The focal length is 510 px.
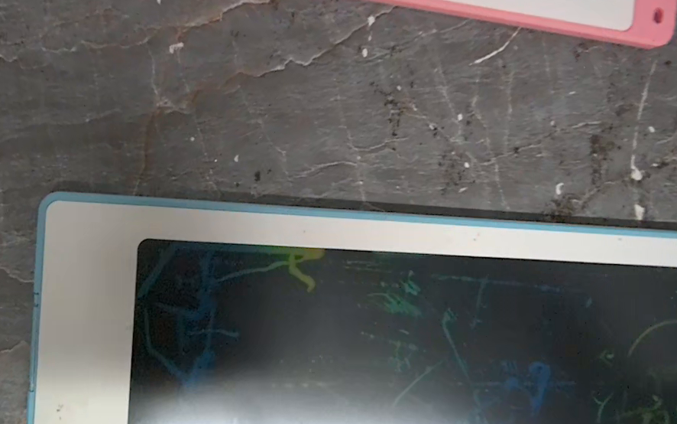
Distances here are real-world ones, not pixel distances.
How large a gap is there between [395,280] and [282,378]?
1.80 inches

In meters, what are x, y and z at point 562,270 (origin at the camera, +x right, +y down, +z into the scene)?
(0.069, 0.018, 0.189)

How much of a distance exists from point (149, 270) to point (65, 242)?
26mm

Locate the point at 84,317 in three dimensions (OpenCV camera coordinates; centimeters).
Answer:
(-7.5, 2.9, 13.9)

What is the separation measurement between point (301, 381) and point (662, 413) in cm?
12.4

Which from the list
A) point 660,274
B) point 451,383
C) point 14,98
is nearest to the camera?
point 14,98

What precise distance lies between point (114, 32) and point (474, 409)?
0.16m

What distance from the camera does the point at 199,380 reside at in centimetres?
15.1

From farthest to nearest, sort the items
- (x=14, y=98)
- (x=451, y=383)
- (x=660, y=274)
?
1. (x=660, y=274)
2. (x=451, y=383)
3. (x=14, y=98)

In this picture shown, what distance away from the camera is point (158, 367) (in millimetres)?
147

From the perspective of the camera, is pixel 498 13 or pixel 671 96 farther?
pixel 671 96

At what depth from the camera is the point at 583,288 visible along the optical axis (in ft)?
0.63

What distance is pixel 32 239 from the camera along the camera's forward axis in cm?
13.7

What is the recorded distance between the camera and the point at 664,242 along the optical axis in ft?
0.66

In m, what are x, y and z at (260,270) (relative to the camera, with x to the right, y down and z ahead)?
(-0.025, 0.017, 0.156)

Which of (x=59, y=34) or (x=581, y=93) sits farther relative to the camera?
(x=581, y=93)

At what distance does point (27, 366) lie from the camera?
137 millimetres

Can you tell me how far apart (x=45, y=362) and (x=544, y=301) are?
0.519ft

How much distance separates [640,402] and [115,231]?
0.18 metres

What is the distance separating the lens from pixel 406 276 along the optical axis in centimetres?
17.2

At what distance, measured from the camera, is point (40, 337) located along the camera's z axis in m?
0.14

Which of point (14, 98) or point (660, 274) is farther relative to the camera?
point (660, 274)

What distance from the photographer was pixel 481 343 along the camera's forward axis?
0.18m
